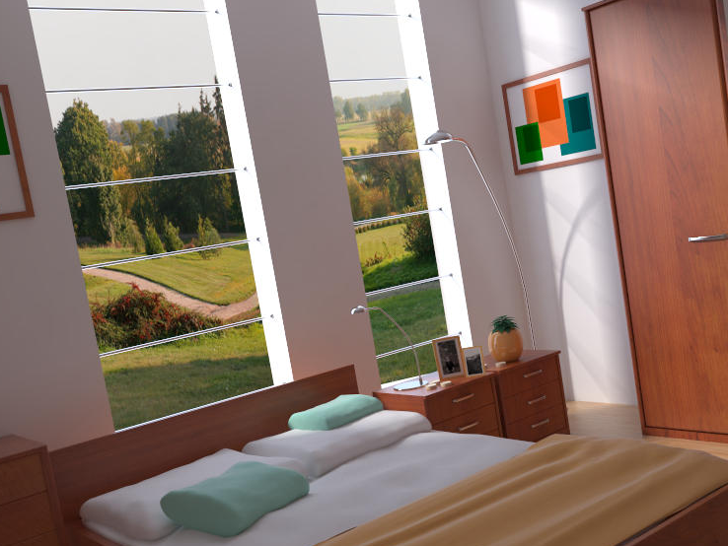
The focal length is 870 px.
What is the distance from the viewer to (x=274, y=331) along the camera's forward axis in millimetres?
4239

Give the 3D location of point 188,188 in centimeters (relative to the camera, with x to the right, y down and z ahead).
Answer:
(-121, -58, 614)

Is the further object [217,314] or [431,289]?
[431,289]

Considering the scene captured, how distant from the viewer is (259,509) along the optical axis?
9.11 ft

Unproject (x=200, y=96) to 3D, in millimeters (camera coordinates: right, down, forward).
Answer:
(-1136, -1230, 6196)

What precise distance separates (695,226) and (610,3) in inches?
41.4

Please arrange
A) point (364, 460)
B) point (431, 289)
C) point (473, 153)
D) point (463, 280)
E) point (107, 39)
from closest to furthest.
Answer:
point (364, 460)
point (473, 153)
point (463, 280)
point (107, 39)
point (431, 289)

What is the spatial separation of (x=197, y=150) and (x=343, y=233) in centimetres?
216

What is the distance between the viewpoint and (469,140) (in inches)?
196

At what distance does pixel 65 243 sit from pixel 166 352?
8.28ft

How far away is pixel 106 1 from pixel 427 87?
243 cm

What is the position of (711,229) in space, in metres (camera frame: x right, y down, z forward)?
(1.46, -0.18, 3.64)

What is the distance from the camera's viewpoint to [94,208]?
19.0 feet

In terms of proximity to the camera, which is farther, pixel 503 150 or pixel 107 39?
pixel 107 39

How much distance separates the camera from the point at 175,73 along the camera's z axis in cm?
611

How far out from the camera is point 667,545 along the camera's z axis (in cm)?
223

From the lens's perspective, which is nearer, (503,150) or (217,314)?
(503,150)

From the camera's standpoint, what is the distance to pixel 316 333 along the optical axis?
427cm

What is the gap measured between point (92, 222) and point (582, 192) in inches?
124

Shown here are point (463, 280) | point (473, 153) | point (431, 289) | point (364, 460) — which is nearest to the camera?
point (364, 460)

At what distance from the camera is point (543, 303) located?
5051 mm

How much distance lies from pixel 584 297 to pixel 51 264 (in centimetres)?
278

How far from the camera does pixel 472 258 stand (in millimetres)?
4935
